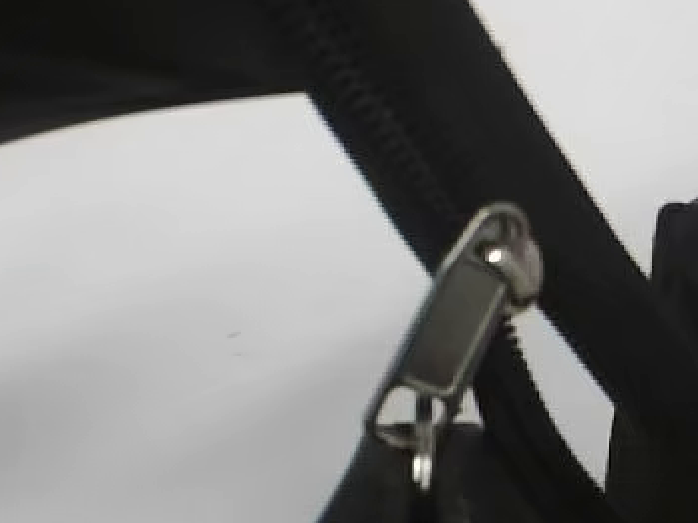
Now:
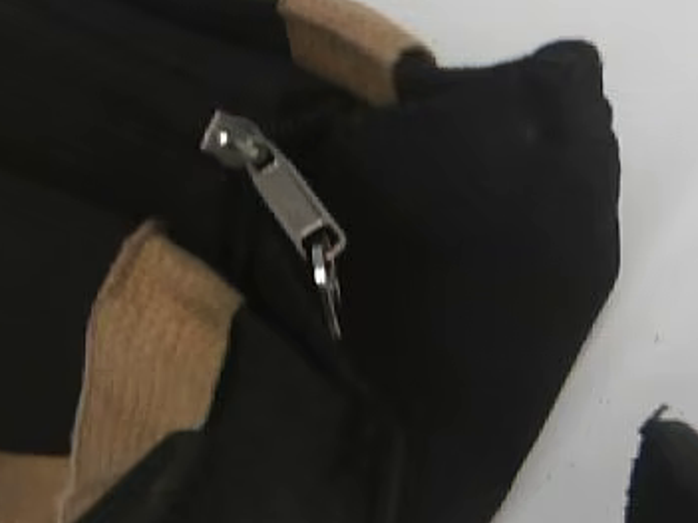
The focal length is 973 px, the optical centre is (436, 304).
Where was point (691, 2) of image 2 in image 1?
out of view
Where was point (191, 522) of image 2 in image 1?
on the gripper
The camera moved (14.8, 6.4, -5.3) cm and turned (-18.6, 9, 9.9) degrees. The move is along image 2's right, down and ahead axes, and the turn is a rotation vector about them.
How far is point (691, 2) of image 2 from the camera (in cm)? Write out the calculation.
Match in image 1: out of view, so can't triangulate
Depth: about 38.6 cm
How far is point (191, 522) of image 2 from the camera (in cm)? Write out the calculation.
Match in image 1: it moves with the camera, so can't triangulate
Depth: about 10.5 cm
